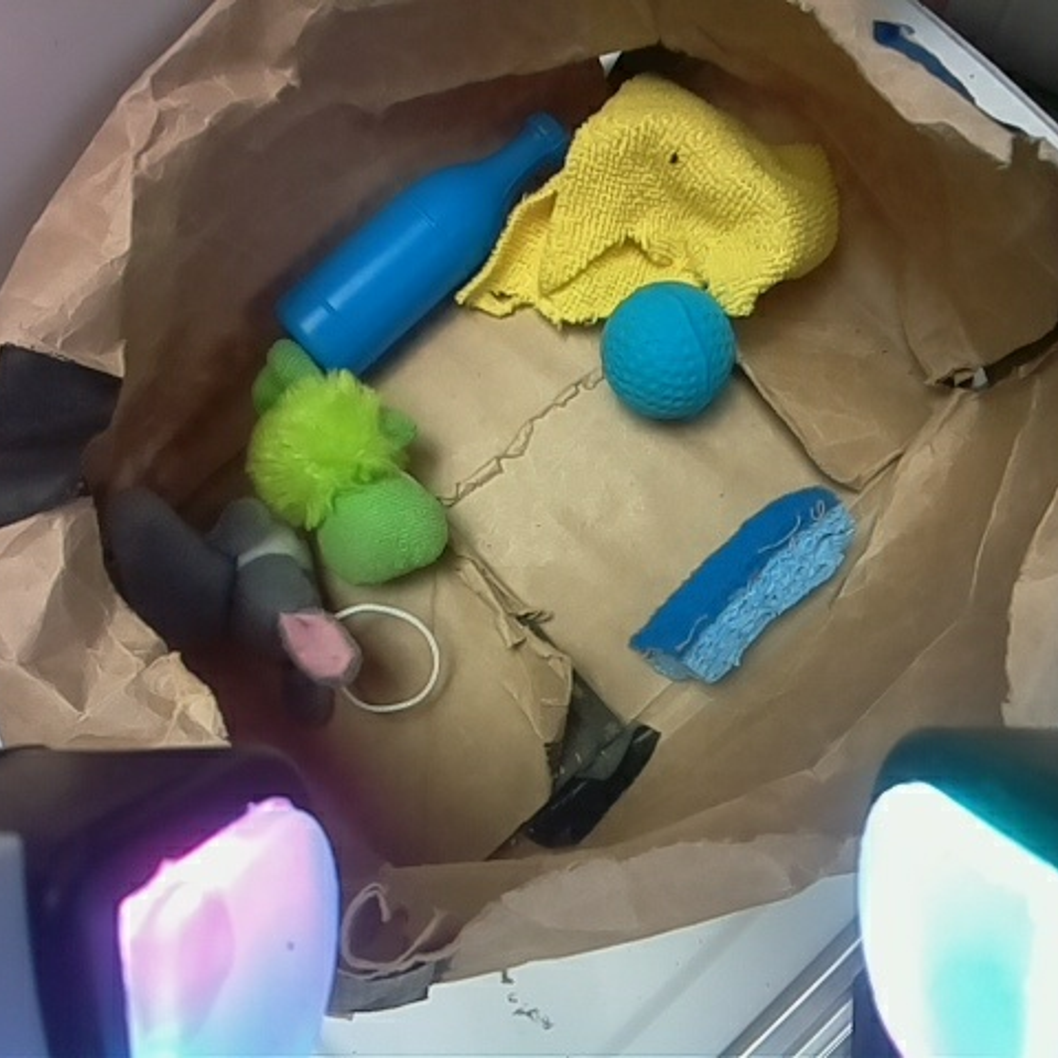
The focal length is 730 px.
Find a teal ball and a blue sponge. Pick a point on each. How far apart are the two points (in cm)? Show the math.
Teal ball: at (666, 340), depth ≈ 20.4 cm
Blue sponge: at (785, 552), depth ≈ 21.3 cm
Gap across the image ≈ 7.0 cm
Depth gap = 21.3 - 20.4 = 0.9 cm
Total distance = √(gap across the image² + depth gap²) = √(7.0² + 0.9²) = 7.1 cm
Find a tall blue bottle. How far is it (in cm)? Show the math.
Pixel: (422, 247)
Edge pixels: (306, 350), (557, 124)
Span in the image = √((557 - 306)² + (350 - 124)²) = 338 px
Real span ≈ 11.0 cm
Distance = focal length × real span / span in the image = 730 × 11.0 / 338 = 23.8 cm
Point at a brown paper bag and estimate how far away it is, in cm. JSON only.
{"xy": [285, 120], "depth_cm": 19.5}
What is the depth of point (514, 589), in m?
0.235
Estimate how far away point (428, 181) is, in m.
0.227
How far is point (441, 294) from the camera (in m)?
0.235
